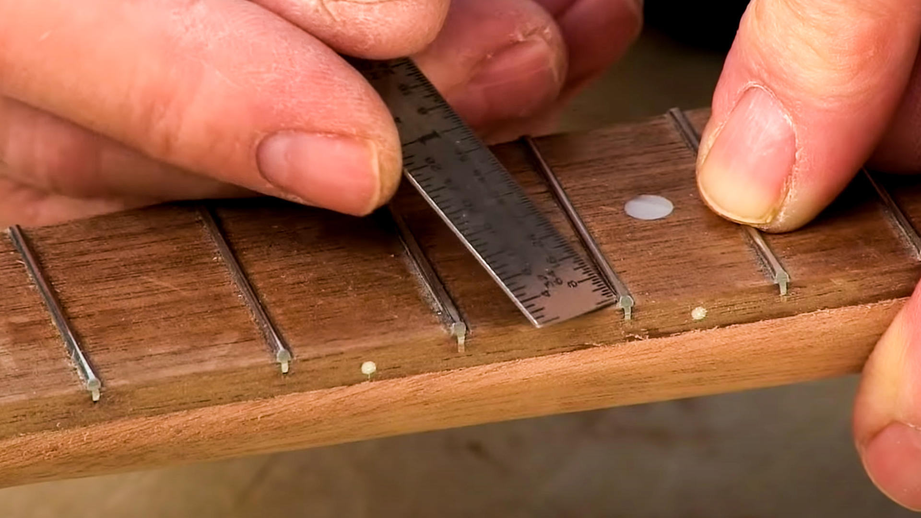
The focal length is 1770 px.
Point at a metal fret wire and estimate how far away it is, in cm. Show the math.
Position in the image: (749, 231)
Endpoints: (673, 108), (785, 294)
Size in the image = √((785 − 673)² + (294 − 108)²) = 217 px
True size ≈ 3.4 cm
Depth = focal length × true size / size in the image = 1770 × 3.4 / 217 = 27.7 cm
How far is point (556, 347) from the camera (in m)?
0.260
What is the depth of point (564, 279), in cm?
26.4
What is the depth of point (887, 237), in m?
0.278
